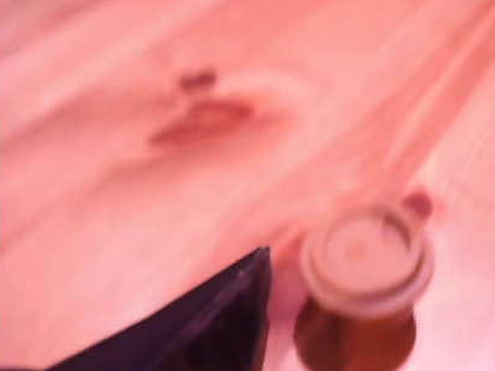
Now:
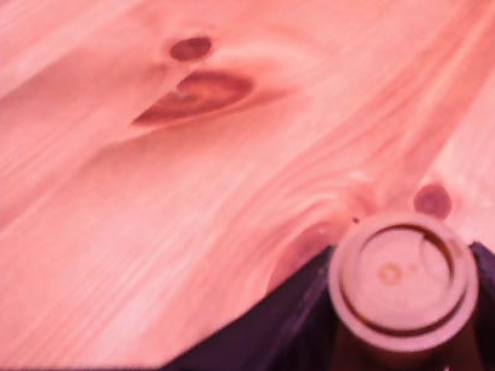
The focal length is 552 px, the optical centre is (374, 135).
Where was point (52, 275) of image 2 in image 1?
[68, 276]
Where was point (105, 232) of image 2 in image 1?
[116, 238]
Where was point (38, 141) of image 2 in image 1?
[58, 163]
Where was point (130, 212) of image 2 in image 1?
[140, 220]
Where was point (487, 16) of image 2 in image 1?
[467, 46]
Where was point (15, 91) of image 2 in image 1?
[38, 121]
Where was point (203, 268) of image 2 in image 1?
[205, 266]
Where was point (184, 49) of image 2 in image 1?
[191, 82]
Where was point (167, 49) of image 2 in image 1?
[175, 83]
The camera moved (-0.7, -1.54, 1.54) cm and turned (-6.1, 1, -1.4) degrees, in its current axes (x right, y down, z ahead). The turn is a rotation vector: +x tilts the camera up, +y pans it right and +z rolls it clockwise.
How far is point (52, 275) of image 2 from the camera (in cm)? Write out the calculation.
Match in image 1: (68, 276)
Lens distortion: small
Corrected for the turn = (68, 276) rotated by (6.1, -1, 1.4) degrees = (59, 208)
Shift in y = 208 - 275 = -67 px
Pixels from centre = 208 - 135 = 73 px
Depth = (focal length * move down - pixels from centre * move ahead) / shift = (552 * (-1.54) - 73 * 1.54) / (-67) = (-850.08 - 112.42) / (-67) = -962.5 / (-67) = 14.4 cm
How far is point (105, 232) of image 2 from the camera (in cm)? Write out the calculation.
Match in image 1: (116, 238)
Lens distortion: small
Corrected for the turn = (116, 238) rotated by (6.1, -1, 1.4) degrees = (106, 172)
Shift in y = 172 - 232 = -60 px
Pixels from centre = 172 - 135 = 37 px
Depth = (focal length * move down - pixels from centre * move ahead) / shift = (552 * (-1.54) - 37 * 1.54) / (-60) = (-850.08 - 56.98) / (-60) = -907.06 / (-60) = 15.1 cm
